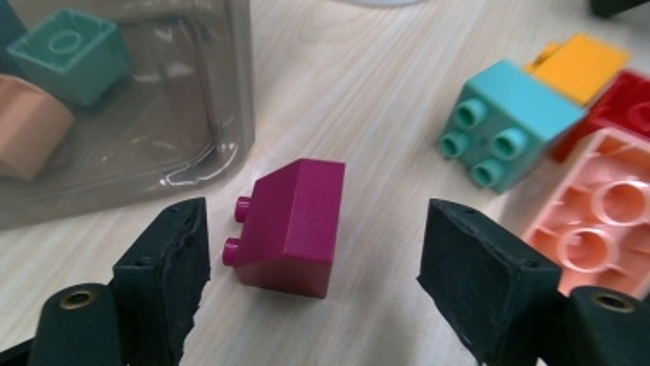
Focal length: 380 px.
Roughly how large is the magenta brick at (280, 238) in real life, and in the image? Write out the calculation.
Actual span ≈ 4.1 cm
Opposite edges: (272, 288), (295, 161)
Span in the image = sqrt((295 - 272)^2 + (288 - 161)^2) = 129 px
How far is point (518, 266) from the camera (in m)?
0.065
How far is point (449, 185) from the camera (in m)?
0.141
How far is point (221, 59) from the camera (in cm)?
18.2
